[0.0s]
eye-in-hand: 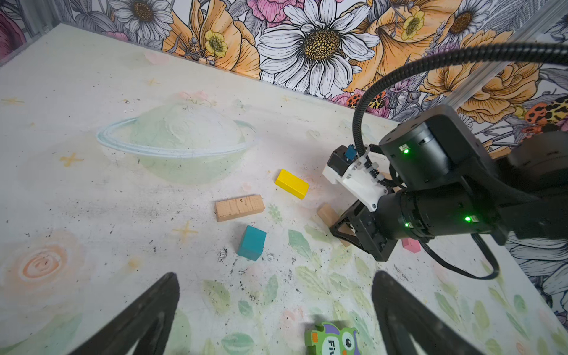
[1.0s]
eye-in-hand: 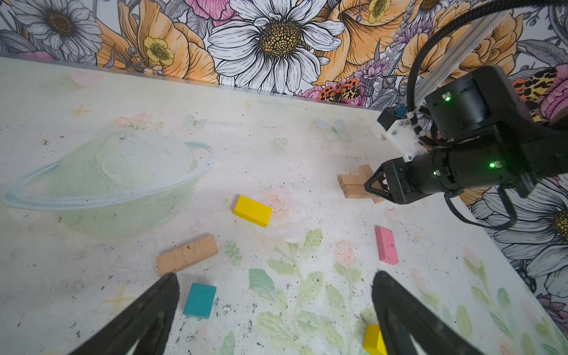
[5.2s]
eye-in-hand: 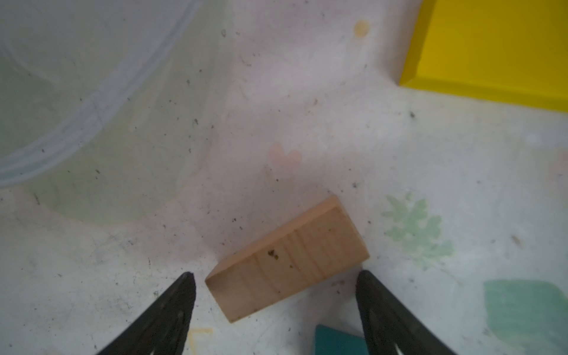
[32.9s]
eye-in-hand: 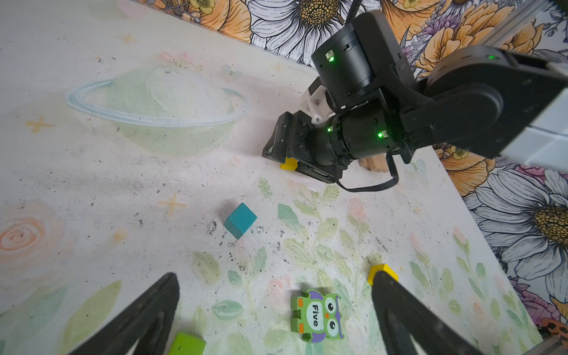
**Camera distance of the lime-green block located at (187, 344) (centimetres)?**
18.9 cm.

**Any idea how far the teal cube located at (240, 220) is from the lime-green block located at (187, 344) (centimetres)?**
12.5 cm.

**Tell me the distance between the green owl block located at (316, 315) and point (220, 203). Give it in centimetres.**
19.2 cm.

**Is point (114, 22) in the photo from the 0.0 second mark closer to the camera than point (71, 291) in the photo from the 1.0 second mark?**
No.

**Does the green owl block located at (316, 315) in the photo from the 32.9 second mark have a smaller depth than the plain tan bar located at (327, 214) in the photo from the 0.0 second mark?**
Yes.

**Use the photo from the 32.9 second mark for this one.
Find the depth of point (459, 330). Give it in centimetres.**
36.6 cm.

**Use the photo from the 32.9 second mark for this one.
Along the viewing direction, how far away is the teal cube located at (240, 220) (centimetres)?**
26.6 cm.

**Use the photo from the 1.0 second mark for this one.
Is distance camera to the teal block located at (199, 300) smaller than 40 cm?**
Yes.

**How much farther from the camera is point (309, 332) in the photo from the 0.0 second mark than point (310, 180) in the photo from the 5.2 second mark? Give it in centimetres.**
15.2 cm.

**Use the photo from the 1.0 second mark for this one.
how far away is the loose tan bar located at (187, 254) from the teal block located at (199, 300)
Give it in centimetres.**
6.0 cm.

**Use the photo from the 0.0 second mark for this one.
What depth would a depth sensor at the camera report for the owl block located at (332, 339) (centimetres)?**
24.7 cm.

